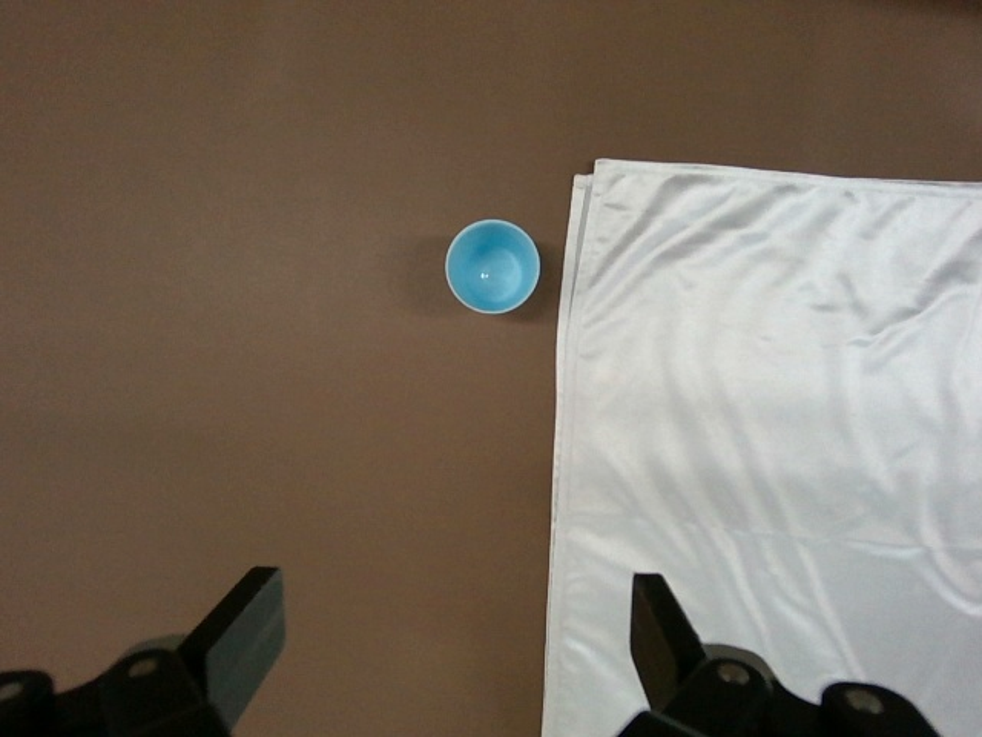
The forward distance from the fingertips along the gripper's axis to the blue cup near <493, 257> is 15.9 inches.
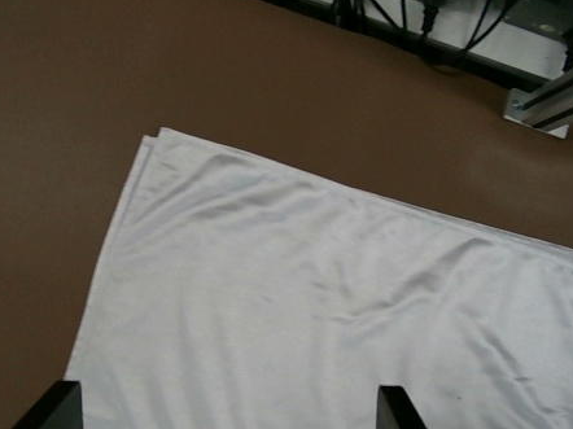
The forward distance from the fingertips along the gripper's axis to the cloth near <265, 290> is 16.2 inches.
